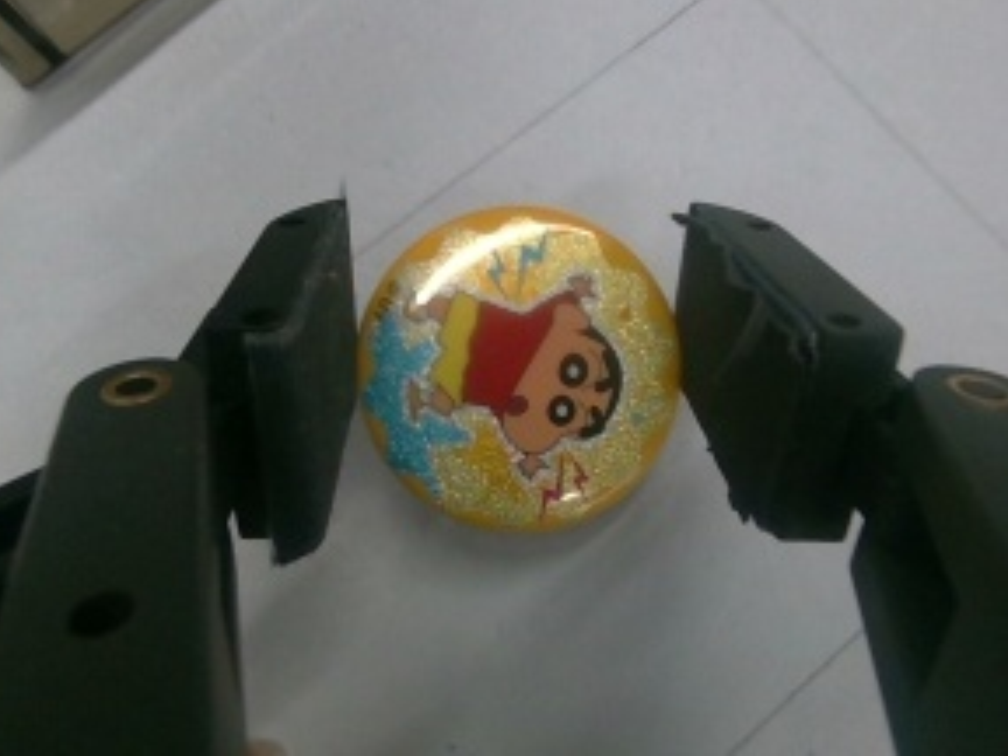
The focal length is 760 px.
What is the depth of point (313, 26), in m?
0.133
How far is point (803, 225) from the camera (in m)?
0.125
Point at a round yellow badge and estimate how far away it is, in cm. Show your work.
Pixel: (519, 362)
Opposite edges: (519, 208), (519, 530)
Apparent size = 530 − 208 = 322 px
Actual size ≈ 4.3 cm
Depth = focal length × actual size ÷ apparent size = 760 × 4.3 ÷ 322 = 10.1 cm
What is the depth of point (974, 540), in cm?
6.0
